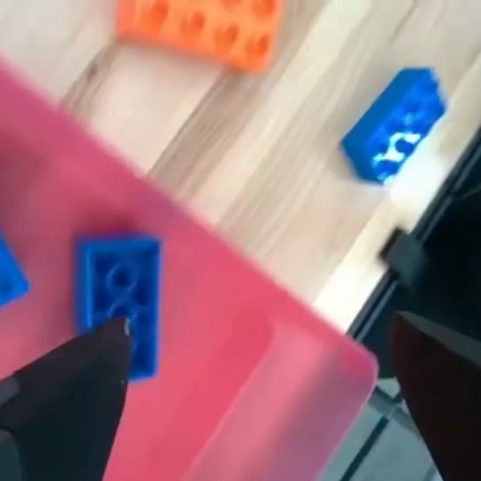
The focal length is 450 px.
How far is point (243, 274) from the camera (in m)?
0.24
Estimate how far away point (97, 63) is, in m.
0.19
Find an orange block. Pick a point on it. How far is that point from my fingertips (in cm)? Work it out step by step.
Where the fingertips would meet: pixel (261, 335), depth ≈ 11.0 cm
Orange block: pixel (223, 30), depth ≈ 19.5 cm
Forward = object depth - fingertip depth = 19.5 - 11.0 = 8.5 cm
Right of the fingertips ≈ -0.8 cm
Down from the fingertips ≈ -11.7 cm
Total distance = √(forward² + right² + down²) = √(8.5² + (-0.8)² + (-11.7)²) = 14.5 cm
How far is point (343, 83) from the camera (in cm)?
26.1
